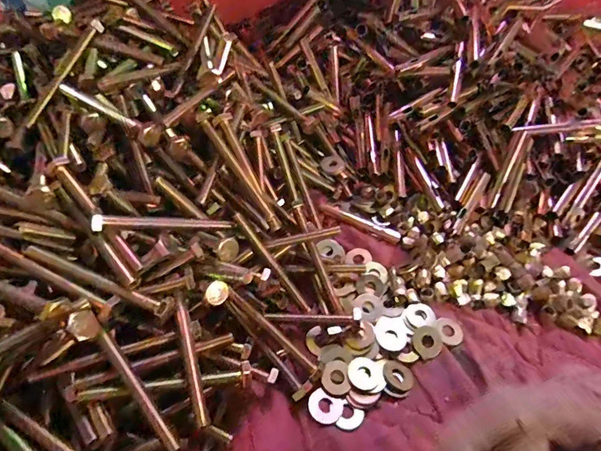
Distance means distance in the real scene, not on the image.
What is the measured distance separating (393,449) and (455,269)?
0.525ft

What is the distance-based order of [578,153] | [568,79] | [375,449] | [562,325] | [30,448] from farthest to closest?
[568,79] > [578,153] > [562,325] > [375,449] > [30,448]

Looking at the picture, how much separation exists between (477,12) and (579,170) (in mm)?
204

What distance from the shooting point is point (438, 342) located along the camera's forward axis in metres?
0.320

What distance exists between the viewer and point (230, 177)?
0.326m

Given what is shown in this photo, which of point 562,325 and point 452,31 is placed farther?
point 452,31

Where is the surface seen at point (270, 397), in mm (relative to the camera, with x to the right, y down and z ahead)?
(-22, 125, 290)

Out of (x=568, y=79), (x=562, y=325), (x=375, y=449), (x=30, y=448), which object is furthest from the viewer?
(x=568, y=79)

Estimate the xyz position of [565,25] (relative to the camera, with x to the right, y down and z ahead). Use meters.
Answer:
(0.390, -0.295, 0.580)

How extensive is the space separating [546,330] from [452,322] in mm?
80

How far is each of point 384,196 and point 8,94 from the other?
0.373 meters

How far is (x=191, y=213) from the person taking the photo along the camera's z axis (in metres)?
0.316

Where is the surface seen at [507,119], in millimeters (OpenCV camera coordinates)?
(214, -109, 409)

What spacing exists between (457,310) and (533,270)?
0.080 metres

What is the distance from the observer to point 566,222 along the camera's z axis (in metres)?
0.397

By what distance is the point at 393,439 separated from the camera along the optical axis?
27.9cm

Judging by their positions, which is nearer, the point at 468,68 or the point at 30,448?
the point at 30,448

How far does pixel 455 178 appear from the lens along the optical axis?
1.349ft

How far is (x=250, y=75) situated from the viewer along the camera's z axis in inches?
15.90

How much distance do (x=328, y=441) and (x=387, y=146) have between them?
0.945ft

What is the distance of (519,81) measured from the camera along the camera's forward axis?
445 mm

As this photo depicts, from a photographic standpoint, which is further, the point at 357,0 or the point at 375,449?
the point at 357,0

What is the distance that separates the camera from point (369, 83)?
17.59 inches
